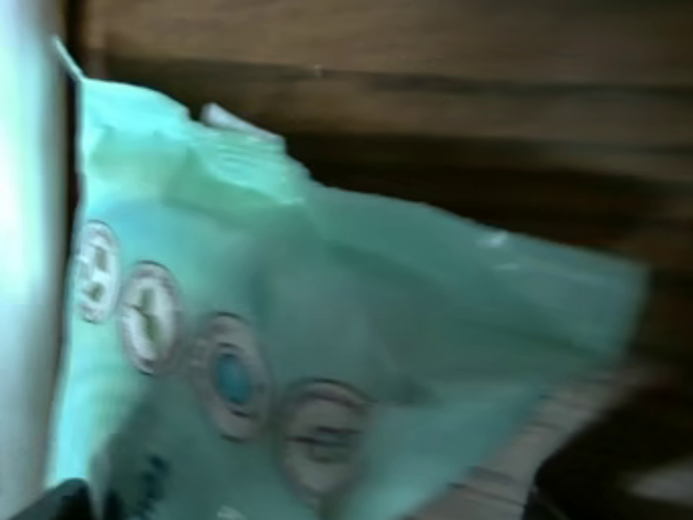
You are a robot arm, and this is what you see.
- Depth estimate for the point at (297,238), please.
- 3.2 inches.
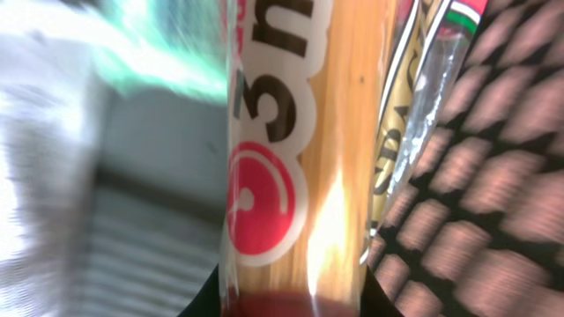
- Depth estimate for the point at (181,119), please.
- 6.8 inches.
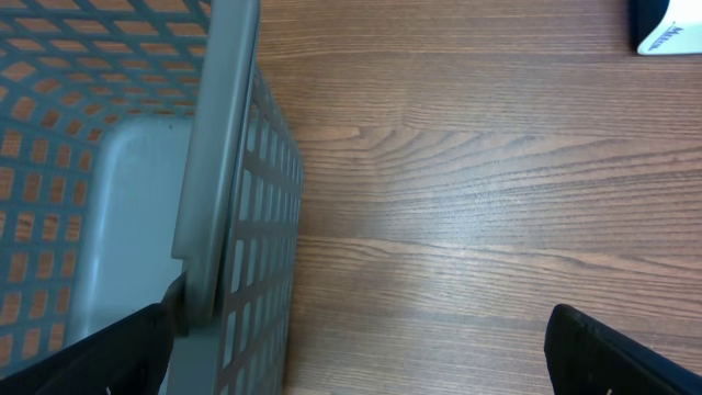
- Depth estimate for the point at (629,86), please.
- 14.5 inches.
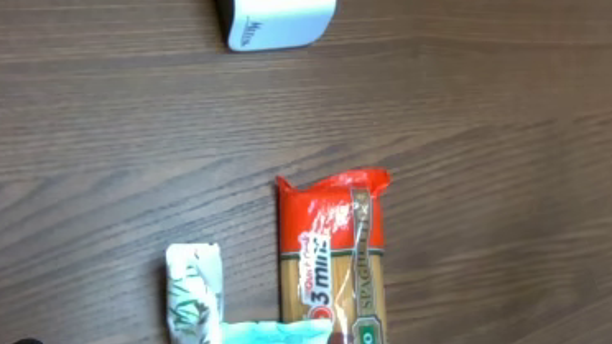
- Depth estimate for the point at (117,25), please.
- 17.0 inches.
